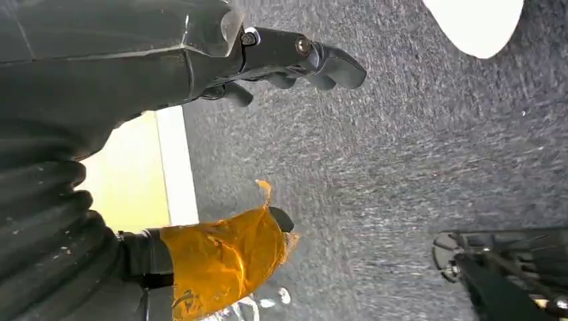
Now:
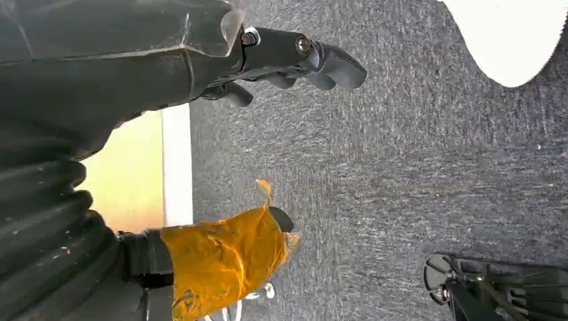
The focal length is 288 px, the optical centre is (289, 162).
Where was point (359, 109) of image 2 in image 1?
[348, 103]
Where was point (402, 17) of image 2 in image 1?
[376, 9]
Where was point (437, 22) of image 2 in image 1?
[409, 9]
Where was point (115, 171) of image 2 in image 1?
[119, 197]
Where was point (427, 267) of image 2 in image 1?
[434, 248]
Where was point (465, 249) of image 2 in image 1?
[469, 224]
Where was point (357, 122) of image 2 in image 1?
[347, 116]
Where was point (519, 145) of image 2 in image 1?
[504, 114]
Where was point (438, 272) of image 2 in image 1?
[446, 250]
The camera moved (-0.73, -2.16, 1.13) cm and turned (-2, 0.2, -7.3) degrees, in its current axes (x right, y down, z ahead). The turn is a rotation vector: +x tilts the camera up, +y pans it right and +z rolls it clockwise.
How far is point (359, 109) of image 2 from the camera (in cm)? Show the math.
Same point in image 1: (348, 103)
Lens distortion: small
Without the rotation = (348, 103) rotated by (2, -0.2, 7.3) degrees = (355, 101)
Shift in y = 101 − 109 = -8 px, too small to triangulate
Depth by eye ≈ 64.3 cm
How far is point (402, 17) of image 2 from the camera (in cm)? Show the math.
Same point in image 1: (376, 9)
Lens distortion: small
Without the rotation = (376, 9) rotated by (2, -0.2, 7.3) degrees = (396, 9)
Shift in y = 9 − 17 = -8 px, too small to triangulate
Depth by eye ≈ 56.8 cm
